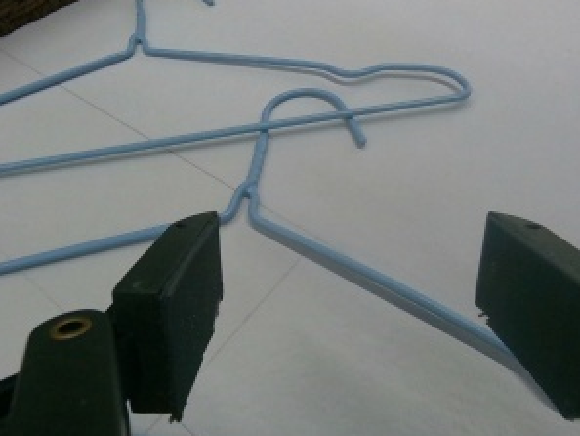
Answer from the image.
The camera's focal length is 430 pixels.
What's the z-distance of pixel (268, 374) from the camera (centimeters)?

About 15.9 centimeters.

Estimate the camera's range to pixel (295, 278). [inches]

About 7.2 inches.

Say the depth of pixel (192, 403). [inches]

About 6.1 inches.

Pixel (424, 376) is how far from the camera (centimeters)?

About 15.4 centimeters.

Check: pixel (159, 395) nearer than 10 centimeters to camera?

Yes.

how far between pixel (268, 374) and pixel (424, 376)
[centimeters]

About 5.8 centimeters.

